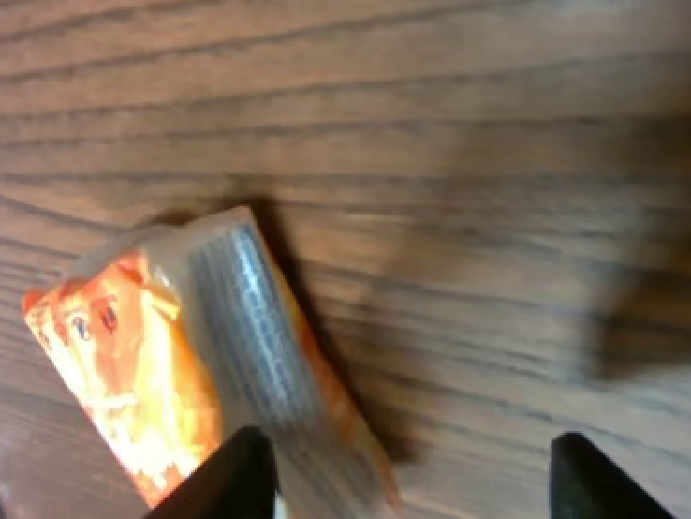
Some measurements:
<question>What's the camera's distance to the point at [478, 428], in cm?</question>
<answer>It's about 12.0cm away.</answer>
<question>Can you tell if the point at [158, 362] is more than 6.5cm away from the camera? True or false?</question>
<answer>True.</answer>
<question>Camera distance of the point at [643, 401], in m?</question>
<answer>Its depth is about 0.098m.</answer>
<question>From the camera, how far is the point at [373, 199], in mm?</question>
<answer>That's 106mm.</answer>
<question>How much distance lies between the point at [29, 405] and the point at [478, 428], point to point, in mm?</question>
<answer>It comes to 157mm.</answer>
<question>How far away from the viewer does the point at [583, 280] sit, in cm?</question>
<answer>I'd estimate 9.3cm.</answer>
